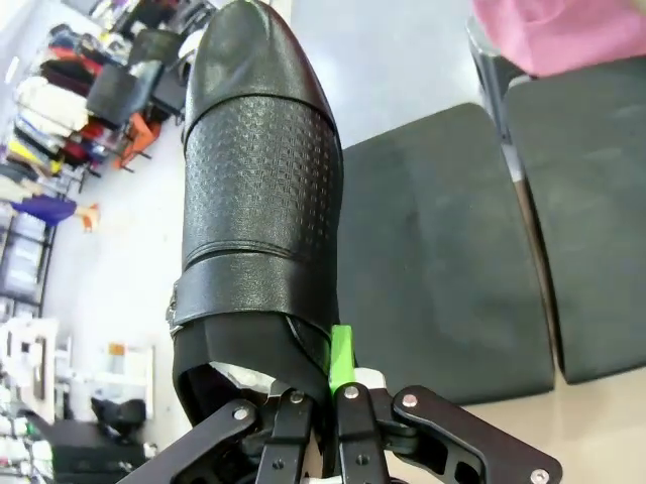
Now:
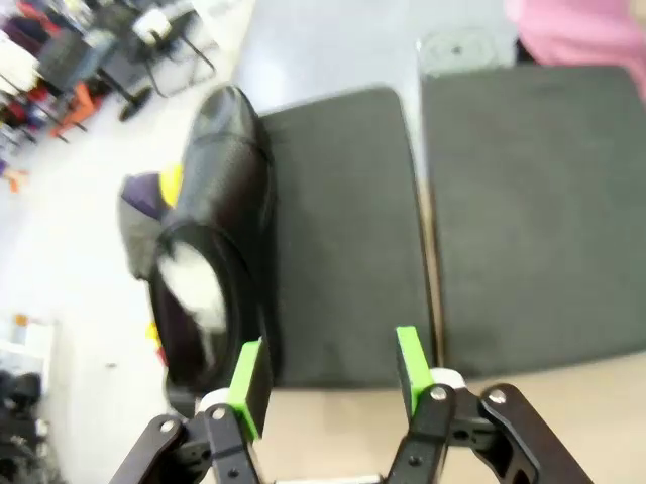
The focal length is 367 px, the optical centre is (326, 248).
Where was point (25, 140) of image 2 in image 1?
[89, 176]
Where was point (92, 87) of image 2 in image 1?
[147, 115]
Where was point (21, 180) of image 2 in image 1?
[93, 215]
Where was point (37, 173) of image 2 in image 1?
[108, 206]
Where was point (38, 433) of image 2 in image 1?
[146, 455]
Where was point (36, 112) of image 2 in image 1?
[95, 148]
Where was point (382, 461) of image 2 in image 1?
hidden
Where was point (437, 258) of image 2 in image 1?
[545, 261]
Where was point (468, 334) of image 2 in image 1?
[578, 328]
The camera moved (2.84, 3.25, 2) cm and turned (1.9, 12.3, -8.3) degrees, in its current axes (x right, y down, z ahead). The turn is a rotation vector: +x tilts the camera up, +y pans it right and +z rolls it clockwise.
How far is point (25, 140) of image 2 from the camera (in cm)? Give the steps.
Same point in image 1: (89, 176)
Lens distortion: too large to triangulate
Estimated depth ≈ 338.9 cm
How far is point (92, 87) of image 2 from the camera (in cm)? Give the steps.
Same point in image 1: (147, 115)
Lens distortion: too large to triangulate
Estimated depth ≈ 260.2 cm
